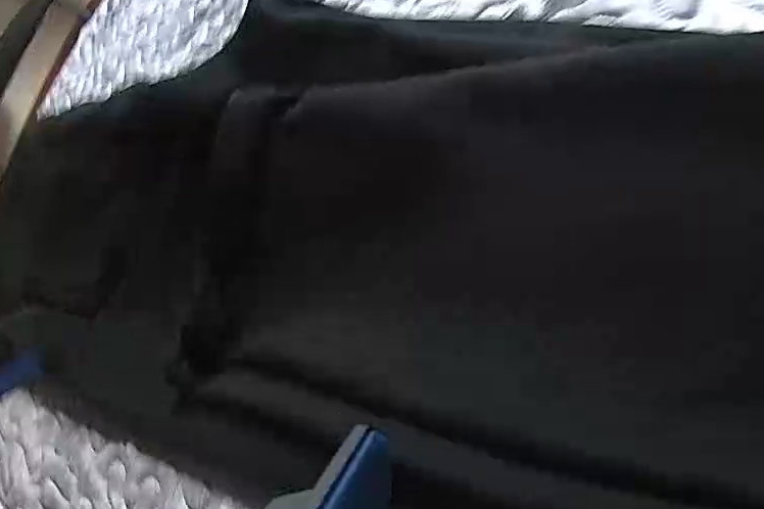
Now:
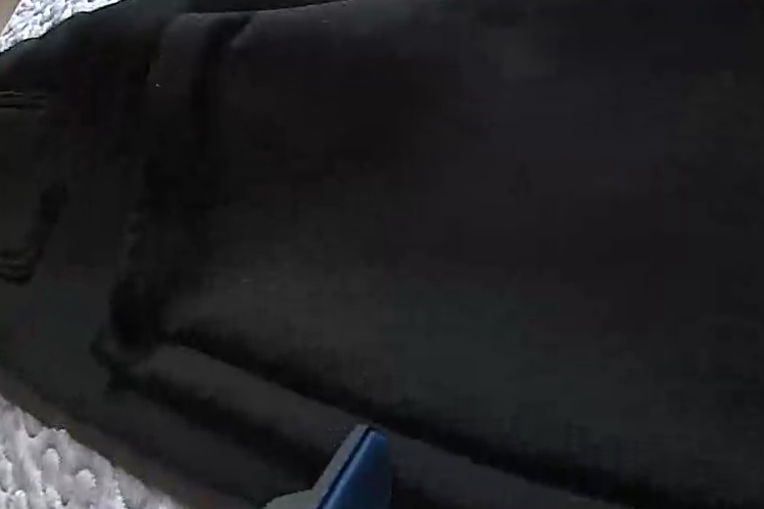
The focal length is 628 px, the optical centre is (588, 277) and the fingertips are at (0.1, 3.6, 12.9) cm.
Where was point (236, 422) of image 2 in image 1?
[294, 434]
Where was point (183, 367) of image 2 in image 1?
[245, 387]
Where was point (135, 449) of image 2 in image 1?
[198, 457]
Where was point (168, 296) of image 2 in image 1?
[231, 328]
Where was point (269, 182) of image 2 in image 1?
[317, 239]
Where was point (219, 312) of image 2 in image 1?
[277, 340]
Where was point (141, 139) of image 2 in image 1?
[201, 198]
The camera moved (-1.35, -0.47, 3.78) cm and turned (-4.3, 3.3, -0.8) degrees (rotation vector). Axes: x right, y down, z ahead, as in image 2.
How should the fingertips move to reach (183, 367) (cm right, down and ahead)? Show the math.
Same point in image 1: (245, 387)
Lens distortion: large, but it has little effect on this depth
With the camera's turn undone = (245, 387) rotated by (4.3, -3.3, 0.8) degrees = (199, 337)
Shift in y = 337 - 367 = -30 px
Pixels from centre = 337 - 277 = 60 px
Depth = (focal length · move down - pixels from centre · move ahead) / shift = (628 · (-0.47) - 60 · 3.78) / (-30) = (-295.16 - 226.8) / (-30) = -521.96 / (-30) = 17.4 cm
Right of the camera ≈ -13.3 cm
Down from the camera ≈ 3.0 cm
Offset = (right, down, depth) - fingertips = (-13.3, 3.0, 17.4) - (0.1, 3.6, 12.9) = (-13.4, -0.6, 4.5) cm
If I closed now, would that point be between the fingertips? no
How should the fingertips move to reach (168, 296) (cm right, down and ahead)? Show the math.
Same point in image 1: (231, 328)
Lens distortion: too large to triangulate
Estimated depth ≈ 17.5 cm
Right of the camera ≈ -14.0 cm
Down from the camera ≈ 0.7 cm
Offset = (right, down, depth) - fingertips = (-14.0, 0.7, 17.5) - (0.1, 3.6, 12.9) = (-14.1, -2.9, 4.6) cm
If I closed now, would that point be between the fingertips? no
